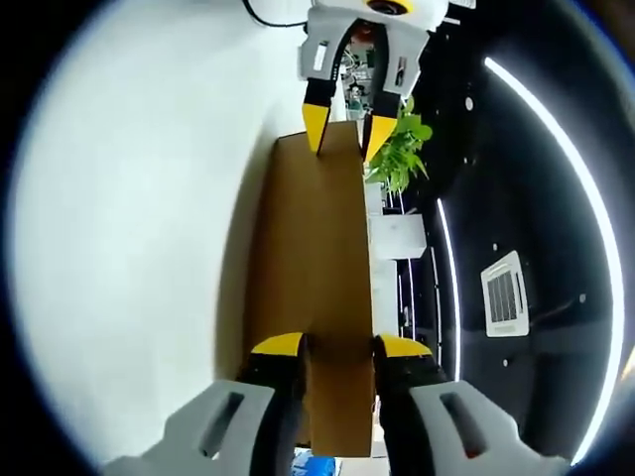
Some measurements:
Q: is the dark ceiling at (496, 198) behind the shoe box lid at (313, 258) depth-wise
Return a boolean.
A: True
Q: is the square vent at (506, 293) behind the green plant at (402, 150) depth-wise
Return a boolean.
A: True
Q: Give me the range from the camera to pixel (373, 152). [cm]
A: 17.4 cm
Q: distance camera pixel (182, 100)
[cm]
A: 7.6 cm
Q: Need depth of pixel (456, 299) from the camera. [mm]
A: 3329 mm
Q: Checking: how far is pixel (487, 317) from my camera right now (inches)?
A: 87.1 in
